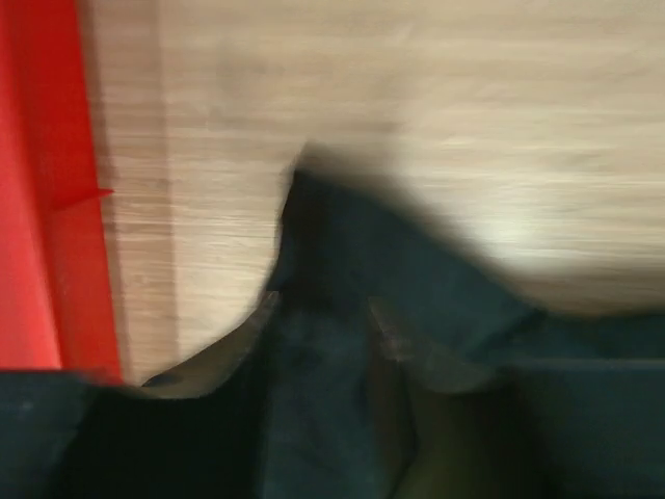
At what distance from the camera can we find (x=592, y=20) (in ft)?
0.620

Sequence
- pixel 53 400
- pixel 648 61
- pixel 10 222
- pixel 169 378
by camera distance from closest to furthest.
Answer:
pixel 53 400 < pixel 169 378 < pixel 10 222 < pixel 648 61

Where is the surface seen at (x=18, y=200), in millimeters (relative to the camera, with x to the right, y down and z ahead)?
(-122, -20, 156)

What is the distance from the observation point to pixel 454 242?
230 millimetres

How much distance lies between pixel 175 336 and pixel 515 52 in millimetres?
253

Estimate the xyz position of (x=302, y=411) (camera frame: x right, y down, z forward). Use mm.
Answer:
(-20, 103, 262)

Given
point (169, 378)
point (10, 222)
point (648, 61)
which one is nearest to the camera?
point (169, 378)

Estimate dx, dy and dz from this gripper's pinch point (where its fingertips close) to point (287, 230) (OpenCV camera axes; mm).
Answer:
(-23, -30, 81)

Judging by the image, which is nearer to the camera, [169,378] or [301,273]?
[169,378]

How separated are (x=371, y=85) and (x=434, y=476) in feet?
0.596

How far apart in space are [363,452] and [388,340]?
19.6 cm

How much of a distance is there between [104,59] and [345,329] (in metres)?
0.194

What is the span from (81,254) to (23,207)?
2.24 inches

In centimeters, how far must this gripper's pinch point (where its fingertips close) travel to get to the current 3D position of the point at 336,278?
8.5

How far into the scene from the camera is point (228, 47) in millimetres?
202

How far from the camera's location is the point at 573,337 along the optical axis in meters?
0.234

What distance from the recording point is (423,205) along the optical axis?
0.735 feet

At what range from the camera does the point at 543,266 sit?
0.233 metres

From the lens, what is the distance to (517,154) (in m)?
0.212

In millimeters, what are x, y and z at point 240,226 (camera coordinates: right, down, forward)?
(-53, -15, 234)

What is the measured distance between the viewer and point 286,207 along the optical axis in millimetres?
228

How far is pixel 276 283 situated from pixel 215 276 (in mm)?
39

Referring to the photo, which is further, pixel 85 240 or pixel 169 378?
pixel 85 240

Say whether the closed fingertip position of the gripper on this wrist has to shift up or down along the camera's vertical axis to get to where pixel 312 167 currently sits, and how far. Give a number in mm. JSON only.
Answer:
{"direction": "up", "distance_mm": 63}

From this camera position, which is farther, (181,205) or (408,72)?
(181,205)

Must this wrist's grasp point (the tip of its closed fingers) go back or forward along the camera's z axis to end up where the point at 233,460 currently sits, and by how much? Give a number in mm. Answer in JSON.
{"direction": "back", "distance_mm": 76}

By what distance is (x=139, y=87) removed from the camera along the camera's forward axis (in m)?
0.211
